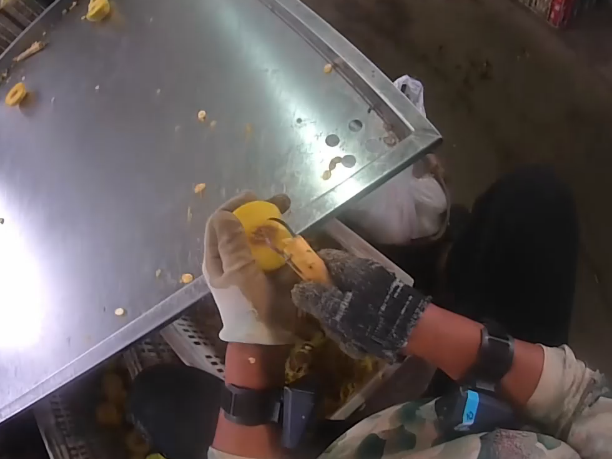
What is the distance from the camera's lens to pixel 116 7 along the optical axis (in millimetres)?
752

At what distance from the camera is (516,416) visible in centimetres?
27.7

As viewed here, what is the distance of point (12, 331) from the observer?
56.2 cm

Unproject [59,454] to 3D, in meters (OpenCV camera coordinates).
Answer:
(-0.519, 0.498, 0.600)

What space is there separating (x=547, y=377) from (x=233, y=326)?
11.29 inches

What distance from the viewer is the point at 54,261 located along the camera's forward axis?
579 millimetres

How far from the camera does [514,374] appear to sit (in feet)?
0.910

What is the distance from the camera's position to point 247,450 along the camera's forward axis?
1.034ft

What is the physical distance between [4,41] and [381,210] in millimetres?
2215

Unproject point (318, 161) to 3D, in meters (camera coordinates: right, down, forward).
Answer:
(0.018, -0.091, 0.507)

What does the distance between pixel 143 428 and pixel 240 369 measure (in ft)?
0.799

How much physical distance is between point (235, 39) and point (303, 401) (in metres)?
0.571

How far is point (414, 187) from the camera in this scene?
0.622 meters

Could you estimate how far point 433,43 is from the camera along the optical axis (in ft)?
3.030

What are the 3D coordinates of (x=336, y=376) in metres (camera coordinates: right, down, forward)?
(0.056, 0.240, 0.599)

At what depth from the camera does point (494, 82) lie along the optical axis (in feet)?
2.813
